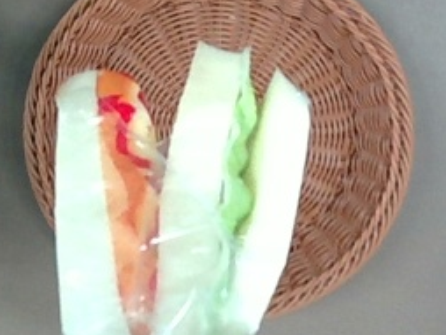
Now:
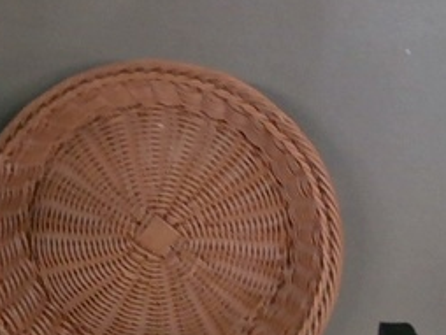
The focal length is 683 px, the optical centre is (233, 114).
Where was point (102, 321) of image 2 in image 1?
hidden
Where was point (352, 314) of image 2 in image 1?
[409, 229]
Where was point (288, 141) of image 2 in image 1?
[368, 43]
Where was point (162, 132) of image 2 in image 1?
[233, 24]
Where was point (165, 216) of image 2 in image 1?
hidden
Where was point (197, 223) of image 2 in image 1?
hidden
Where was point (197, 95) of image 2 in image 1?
out of view
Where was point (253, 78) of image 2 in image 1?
out of view
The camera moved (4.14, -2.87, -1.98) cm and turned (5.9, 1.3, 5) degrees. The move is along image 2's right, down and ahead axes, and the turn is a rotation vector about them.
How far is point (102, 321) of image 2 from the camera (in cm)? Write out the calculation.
In image 1: hidden, so can't triangulate
Estimated depth ≈ 57.2 cm
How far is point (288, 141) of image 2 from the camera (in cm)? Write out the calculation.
In image 1: (368, 43)
Lens distortion: small
Without the rotation = (368, 43) rotated by (-5.9, -1.3, -5) degrees = (348, 103)
Disparity in x = 348 - 288 = 60 px
Pixels from centre = 348 - 233 = 115 px
Depth = (focal length · move right - pixels from centre · move ahead) / disparity = (683 · 4.14 - 115 · (-1.98)) / 60 = (2827.62 - (-227.7)) / 60 = 3055.32 / 60 = 50.9 cm
